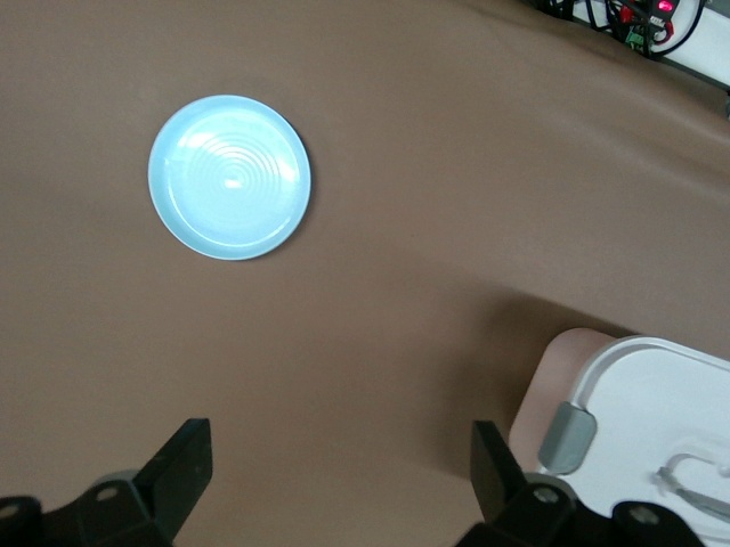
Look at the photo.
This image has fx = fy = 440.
Please estimate how far the blue plate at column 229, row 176 lies ahead of the gripper tips along its pointing axis. Use millimeters. 365 millimeters.
To get my fingers lined up with the blue plate, which way and how far do I move sideways? Use millimeters. Left by 152 millimeters.
Looking at the wrist camera feed, what's the up/down separation between the blue plate and the gripper's pointing line? Use millimeters. Up by 150 millimeters.
